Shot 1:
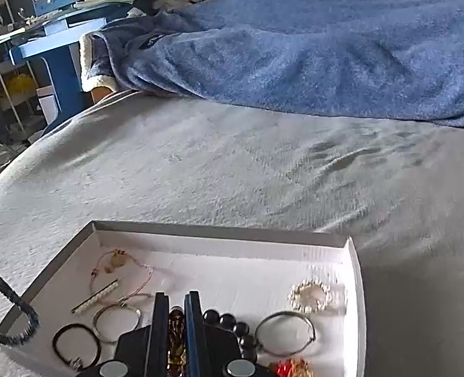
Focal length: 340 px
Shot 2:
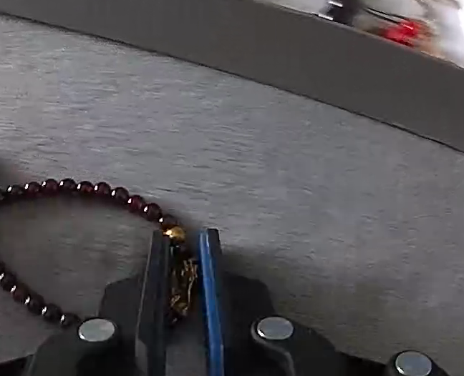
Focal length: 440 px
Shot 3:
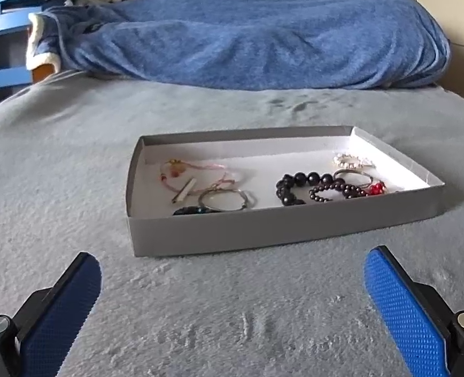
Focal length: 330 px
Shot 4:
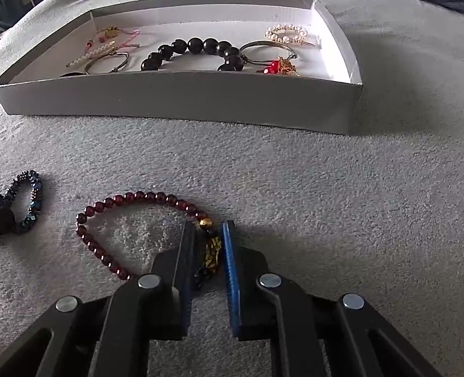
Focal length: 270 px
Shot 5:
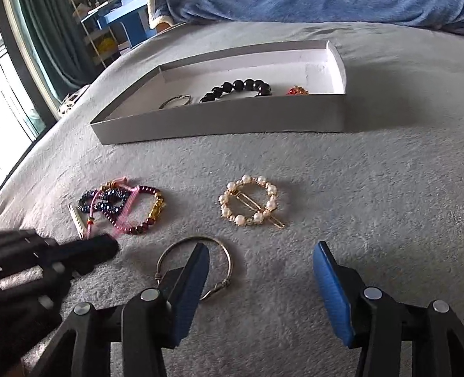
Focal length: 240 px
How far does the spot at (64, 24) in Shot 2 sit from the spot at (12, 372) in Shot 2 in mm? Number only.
143
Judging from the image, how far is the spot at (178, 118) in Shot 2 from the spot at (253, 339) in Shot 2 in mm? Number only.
91
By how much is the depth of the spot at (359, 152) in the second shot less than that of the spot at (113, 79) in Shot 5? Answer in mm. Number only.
374
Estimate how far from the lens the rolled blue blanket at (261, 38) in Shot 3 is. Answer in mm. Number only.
895
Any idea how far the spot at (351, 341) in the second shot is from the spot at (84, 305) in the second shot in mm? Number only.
74
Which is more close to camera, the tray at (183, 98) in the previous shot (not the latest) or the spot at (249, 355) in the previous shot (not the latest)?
spot at (249, 355) in the previous shot (not the latest)
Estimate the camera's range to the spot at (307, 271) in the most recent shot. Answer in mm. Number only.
119
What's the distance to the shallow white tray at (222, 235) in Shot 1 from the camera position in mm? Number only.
344
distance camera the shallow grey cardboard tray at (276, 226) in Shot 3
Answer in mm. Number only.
245
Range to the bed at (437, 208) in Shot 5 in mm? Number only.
114
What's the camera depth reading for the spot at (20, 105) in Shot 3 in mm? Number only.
532
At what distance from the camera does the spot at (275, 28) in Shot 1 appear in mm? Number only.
896
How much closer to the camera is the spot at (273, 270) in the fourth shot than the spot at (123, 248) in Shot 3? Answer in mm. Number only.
143
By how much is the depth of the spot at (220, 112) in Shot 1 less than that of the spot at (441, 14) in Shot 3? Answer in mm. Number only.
615
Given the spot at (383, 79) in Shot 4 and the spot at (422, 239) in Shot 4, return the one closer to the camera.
spot at (422, 239) in Shot 4
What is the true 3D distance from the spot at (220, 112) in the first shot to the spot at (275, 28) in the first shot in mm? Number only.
333
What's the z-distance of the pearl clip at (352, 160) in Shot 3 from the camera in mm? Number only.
410
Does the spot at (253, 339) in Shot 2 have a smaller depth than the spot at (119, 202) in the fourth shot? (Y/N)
Y
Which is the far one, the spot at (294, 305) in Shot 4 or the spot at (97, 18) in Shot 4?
spot at (97, 18) in Shot 4
